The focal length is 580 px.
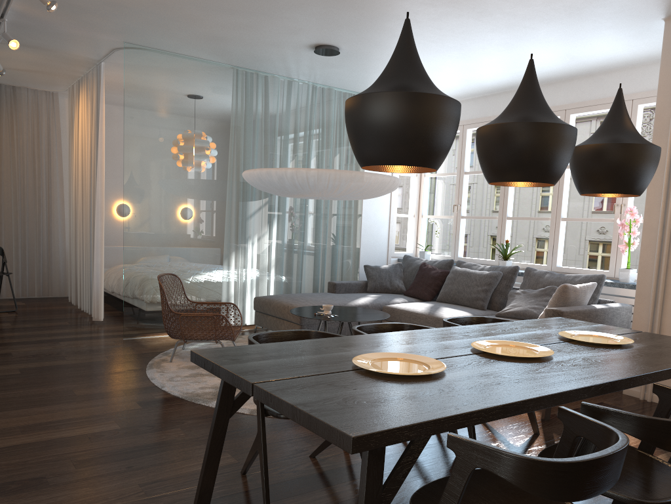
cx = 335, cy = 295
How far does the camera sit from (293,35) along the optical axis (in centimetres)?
495

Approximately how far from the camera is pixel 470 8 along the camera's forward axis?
4.16m

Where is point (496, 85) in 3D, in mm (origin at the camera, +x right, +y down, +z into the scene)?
(1751, -2283, 6309)

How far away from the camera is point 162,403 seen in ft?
12.4

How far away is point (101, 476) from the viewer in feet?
8.79

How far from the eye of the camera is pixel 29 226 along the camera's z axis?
7755 mm

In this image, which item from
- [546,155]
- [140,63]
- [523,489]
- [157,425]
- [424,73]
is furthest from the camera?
[140,63]

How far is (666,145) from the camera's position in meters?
4.21

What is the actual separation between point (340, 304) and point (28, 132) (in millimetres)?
4979

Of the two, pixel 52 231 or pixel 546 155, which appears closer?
pixel 546 155

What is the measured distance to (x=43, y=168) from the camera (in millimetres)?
7717

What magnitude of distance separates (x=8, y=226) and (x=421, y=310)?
5.58m

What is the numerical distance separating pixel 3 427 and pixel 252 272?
11.3 ft

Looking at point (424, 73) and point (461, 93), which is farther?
point (461, 93)

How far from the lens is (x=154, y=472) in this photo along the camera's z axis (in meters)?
2.75

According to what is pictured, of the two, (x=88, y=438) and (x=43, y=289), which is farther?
(x=43, y=289)

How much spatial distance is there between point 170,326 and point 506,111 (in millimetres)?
3263

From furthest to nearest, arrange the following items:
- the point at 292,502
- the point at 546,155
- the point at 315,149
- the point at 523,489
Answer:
the point at 315,149
the point at 292,502
the point at 546,155
the point at 523,489

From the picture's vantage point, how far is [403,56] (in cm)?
199

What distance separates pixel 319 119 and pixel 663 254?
12.9ft

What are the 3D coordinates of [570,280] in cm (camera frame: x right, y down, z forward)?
(212, -14, 523)

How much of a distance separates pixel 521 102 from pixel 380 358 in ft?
3.95

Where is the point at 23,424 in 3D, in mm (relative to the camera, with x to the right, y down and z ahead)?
(-1772, 730, 3295)
